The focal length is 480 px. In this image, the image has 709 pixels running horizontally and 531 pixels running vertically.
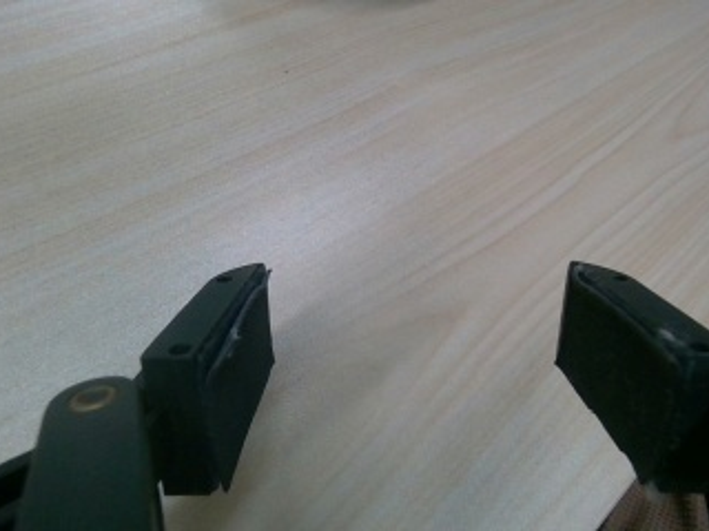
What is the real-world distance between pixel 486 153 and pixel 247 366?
12.4 centimetres

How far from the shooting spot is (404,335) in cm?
13.9

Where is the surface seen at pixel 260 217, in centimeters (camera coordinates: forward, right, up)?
(14.1, -2.7, 1.4)

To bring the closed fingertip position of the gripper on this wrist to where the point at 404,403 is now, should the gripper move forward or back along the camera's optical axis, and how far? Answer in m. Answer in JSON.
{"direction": "forward", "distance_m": 0.019}

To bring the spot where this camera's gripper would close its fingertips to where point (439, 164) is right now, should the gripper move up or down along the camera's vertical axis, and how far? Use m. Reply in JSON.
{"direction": "up", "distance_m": 0.042}

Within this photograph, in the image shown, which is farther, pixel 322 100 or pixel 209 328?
pixel 322 100

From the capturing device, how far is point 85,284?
0.402 ft

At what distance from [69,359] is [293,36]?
0.408 feet

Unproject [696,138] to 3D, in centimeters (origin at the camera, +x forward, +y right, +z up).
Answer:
(20.6, 15.2, 5.6)

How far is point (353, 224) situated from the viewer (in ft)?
0.48

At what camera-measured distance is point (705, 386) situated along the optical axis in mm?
64

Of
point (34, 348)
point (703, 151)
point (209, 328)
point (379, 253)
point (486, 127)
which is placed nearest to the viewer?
point (209, 328)

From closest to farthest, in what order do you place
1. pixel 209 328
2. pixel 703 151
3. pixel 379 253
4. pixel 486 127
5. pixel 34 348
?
pixel 209 328 < pixel 34 348 < pixel 379 253 < pixel 486 127 < pixel 703 151

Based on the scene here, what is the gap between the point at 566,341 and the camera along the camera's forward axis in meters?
0.10

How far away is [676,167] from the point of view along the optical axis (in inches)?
7.72

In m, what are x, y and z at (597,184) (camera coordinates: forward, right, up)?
(0.180, 0.093, 0.031)

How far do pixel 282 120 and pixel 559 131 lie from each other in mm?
108

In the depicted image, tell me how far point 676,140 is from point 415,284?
147 mm

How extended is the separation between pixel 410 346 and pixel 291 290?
3.8cm

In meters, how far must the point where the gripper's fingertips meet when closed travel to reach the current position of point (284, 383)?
0.04

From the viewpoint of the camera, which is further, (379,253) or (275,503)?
(379,253)

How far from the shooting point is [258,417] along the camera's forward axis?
0.12 meters

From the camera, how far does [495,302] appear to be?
0.15m

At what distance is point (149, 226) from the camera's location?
0.432 feet

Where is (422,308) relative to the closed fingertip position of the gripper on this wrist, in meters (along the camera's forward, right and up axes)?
(0.030, 0.007, -0.005)

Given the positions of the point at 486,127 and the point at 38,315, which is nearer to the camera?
the point at 38,315

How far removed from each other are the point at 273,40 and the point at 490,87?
0.08m
